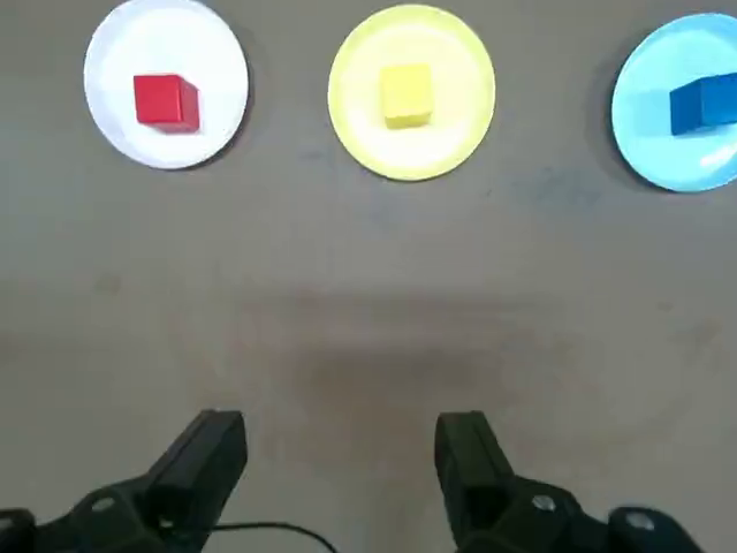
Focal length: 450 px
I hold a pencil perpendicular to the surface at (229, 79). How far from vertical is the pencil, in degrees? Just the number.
17
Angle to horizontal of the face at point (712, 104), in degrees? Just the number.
2
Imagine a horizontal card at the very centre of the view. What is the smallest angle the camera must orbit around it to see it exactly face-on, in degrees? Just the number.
8
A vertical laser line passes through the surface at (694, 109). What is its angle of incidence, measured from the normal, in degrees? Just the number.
90
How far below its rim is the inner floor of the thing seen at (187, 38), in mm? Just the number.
13
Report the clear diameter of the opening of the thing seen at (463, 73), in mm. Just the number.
171
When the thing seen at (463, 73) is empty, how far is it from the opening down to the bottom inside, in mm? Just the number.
11
